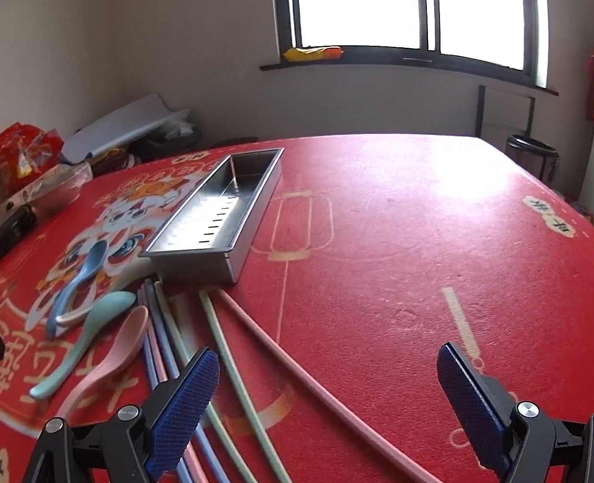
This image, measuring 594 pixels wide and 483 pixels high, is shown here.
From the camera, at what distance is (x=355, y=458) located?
12.5cm

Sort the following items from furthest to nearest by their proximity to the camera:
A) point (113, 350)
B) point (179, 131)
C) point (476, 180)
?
point (179, 131)
point (476, 180)
point (113, 350)

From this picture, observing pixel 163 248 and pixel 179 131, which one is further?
pixel 179 131

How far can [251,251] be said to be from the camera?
0.300 m

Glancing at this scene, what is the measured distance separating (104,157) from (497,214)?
1107mm

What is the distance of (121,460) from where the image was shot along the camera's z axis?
0.047 metres

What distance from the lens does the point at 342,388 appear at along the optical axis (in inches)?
6.44

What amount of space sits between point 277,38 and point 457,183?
3.787 feet

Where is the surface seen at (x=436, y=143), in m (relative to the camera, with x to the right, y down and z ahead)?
(0.297, -0.220, 0.575)

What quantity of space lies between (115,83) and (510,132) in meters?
2.081

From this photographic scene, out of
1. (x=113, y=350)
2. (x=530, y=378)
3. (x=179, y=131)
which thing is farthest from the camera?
(x=179, y=131)

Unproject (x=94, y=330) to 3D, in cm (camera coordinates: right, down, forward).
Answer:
(-18.4, 7.3, 21.3)

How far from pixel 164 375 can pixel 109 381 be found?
0.057m

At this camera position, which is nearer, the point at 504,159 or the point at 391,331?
the point at 391,331

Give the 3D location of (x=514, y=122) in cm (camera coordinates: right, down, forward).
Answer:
(111.9, -67.4, 117.3)

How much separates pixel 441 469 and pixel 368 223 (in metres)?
0.252

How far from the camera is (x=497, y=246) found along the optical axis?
26.0 centimetres

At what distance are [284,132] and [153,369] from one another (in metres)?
1.312

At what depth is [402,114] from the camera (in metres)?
1.259

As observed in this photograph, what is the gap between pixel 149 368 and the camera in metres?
0.183

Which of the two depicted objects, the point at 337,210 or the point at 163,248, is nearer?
the point at 163,248

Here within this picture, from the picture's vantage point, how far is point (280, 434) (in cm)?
14.3

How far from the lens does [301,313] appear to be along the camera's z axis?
0.222 metres
